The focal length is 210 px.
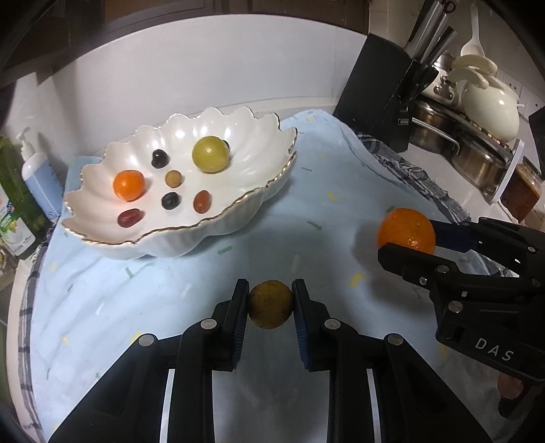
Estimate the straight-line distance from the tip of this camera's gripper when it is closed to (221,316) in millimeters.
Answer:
48

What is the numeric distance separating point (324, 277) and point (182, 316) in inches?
4.72

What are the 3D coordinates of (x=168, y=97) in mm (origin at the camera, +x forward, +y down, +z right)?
(269, -224, -170)

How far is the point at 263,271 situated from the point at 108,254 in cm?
12.8

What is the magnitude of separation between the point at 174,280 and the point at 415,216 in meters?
0.194

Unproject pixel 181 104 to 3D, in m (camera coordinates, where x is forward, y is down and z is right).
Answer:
(0.288, -0.219, -0.153)

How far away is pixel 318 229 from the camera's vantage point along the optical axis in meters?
0.202

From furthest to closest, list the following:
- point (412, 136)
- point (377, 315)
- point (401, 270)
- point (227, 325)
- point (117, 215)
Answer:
point (412, 136) → point (117, 215) → point (377, 315) → point (401, 270) → point (227, 325)

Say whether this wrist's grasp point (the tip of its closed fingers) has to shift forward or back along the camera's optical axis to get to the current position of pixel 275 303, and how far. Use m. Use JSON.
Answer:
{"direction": "back", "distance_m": 0.029}

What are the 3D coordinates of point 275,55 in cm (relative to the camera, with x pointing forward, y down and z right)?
(28.6, -32.8, 1.0)

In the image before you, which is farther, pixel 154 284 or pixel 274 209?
pixel 274 209

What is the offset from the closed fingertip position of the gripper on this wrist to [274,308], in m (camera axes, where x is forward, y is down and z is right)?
(-0.029, 0.004, 0.002)

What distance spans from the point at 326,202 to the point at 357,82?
0.283 m

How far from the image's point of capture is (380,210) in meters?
0.218

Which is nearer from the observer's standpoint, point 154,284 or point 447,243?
point 447,243

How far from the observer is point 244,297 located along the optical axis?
0.101m

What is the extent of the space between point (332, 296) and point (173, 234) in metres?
0.126

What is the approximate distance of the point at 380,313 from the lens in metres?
0.143

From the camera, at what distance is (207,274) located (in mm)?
171

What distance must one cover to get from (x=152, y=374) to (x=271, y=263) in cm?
13.5

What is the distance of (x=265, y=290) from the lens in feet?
0.345

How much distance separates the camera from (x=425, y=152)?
0.364m

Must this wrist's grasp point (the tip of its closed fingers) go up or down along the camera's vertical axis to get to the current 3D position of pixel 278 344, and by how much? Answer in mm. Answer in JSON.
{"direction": "down", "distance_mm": 45}

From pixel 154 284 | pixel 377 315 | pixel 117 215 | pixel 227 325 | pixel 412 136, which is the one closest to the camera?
pixel 227 325

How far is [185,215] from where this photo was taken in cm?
21.1

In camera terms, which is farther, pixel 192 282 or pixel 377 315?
pixel 192 282

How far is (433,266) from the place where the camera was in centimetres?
8.3
